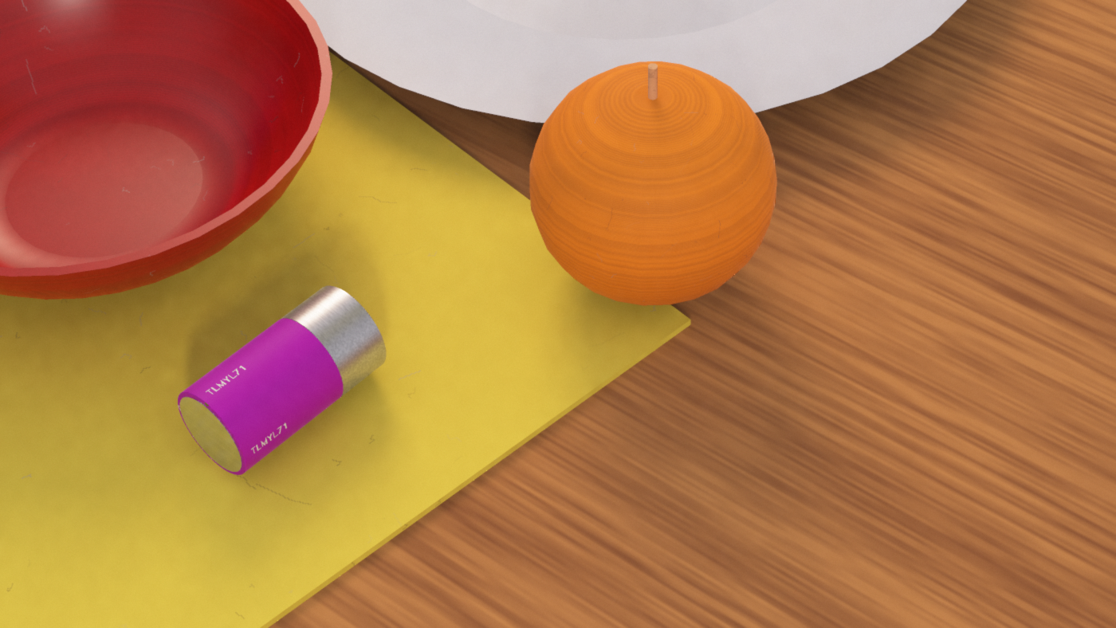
Question: What is the depth value of the battery seen at (282, 379) (inches)? Answer in JSON.
Answer: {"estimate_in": 19.6}

Question: What is the depth value of the surface at (426, 567) (inches)? Answer in JSON.
Answer: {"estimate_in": 19.2}

Question: What is the depth value of the surface at (564, 594) (inches)? Answer in JSON.
Answer: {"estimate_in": 19.0}

Question: What is the depth value of the surface at (693, 383) (inches)? Answer in JSON.
Answer: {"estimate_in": 20.8}

Question: What is the depth value of the surface at (304, 61) (inches)? Answer in JSON.
Answer: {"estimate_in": 22.6}

